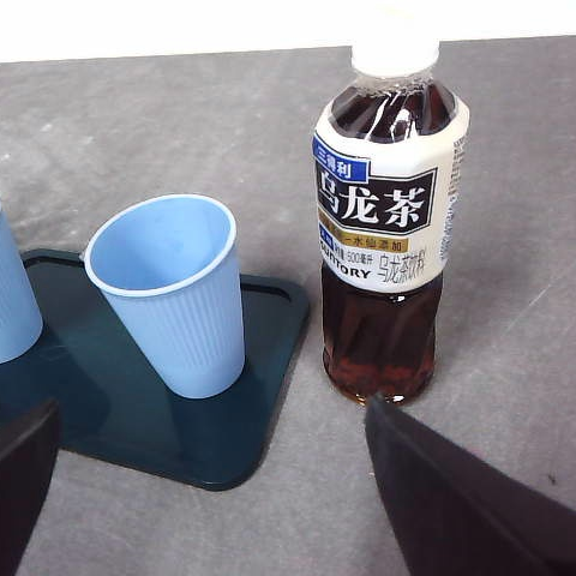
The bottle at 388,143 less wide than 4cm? No
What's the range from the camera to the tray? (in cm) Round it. 34cm
